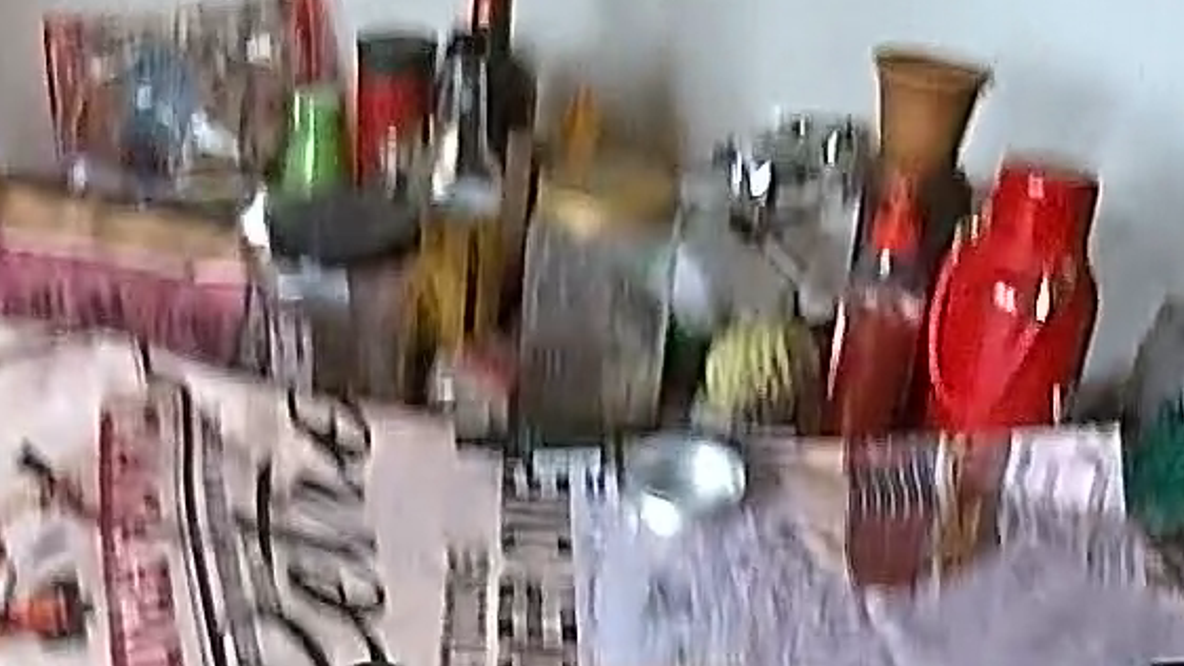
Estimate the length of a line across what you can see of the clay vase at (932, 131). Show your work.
Real size ≈ 14.4 cm
Endpoints: (932, 53), (932, 270)
Apparent size = 270 - 53 = 217 px
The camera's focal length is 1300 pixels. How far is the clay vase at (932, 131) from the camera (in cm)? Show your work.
Distance = focal length * real size / apparent size = 1300 * 14.4 / 217 = 86.3 cm
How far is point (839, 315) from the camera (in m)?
0.86
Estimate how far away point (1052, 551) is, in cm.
76.0
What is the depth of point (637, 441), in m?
0.81
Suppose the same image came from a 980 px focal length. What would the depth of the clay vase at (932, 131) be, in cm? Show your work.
Distance = focal length * real size / apparent size = 980 * 14.4 / 217 = 65.0 cm
